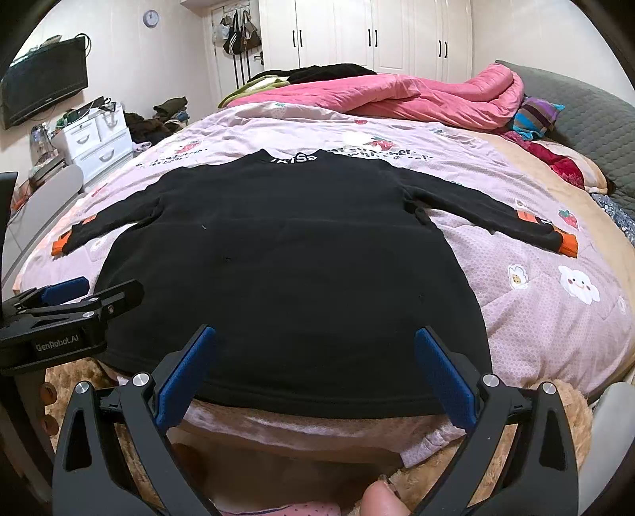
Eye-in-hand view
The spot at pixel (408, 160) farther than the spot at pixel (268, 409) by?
about 11.9 inches

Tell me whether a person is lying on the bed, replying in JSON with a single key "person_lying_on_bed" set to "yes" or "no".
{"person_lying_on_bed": "no"}

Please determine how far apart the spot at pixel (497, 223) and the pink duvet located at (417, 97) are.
about 38.3 inches

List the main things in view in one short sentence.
There is a long-sleeved shirt on a bed, with bedding, pillows, white cupboards, a white drawer unit, a wall-mounted screen, a small clock and gripper jaws in view.

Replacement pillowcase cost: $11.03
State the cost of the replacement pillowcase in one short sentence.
The replacement pillowcase costs $11.03.

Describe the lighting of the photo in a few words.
Bright and fairly even

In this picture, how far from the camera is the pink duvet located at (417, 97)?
about 35.1 inches

